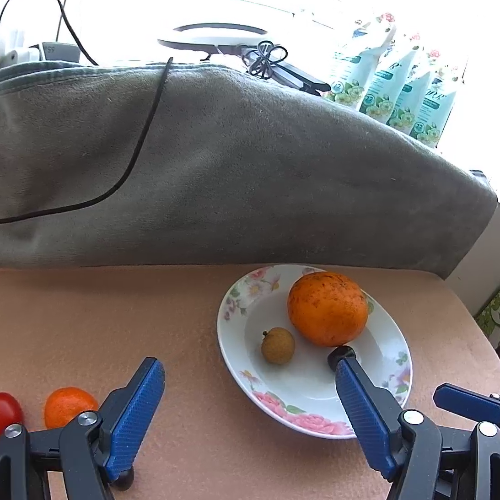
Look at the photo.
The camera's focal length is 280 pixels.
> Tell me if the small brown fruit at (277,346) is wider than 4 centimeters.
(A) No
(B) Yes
(A)
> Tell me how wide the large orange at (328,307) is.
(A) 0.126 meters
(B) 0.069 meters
(B)
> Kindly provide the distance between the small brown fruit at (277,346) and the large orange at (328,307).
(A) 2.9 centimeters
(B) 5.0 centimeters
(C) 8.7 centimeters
(B)
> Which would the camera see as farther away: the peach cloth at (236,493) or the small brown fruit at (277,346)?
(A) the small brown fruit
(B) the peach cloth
(A)
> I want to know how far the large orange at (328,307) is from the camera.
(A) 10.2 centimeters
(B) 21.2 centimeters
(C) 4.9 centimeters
(B)
